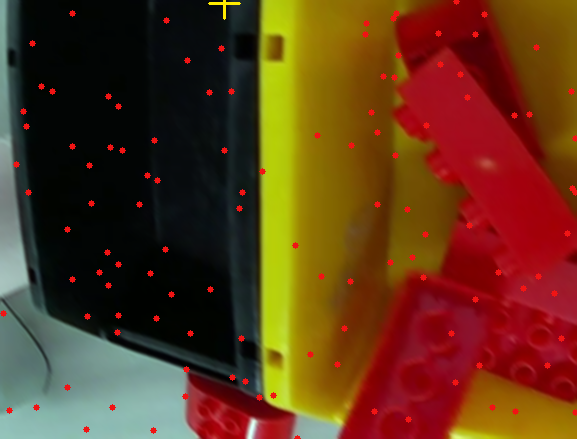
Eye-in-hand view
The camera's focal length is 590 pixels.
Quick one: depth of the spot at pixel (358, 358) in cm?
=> Roughly 21.7 cm.
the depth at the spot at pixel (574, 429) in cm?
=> Roughly 17.5 cm.
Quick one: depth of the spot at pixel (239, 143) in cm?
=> Roughly 15.9 cm.
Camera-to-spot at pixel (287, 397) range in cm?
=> Roughly 17.5 cm.
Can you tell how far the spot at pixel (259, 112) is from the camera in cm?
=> Roughly 15.3 cm.
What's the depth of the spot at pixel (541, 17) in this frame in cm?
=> Roughly 17.7 cm.
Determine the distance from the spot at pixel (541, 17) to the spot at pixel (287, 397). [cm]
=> Roughly 14.9 cm.
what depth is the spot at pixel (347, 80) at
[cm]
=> Roughly 17.1 cm.
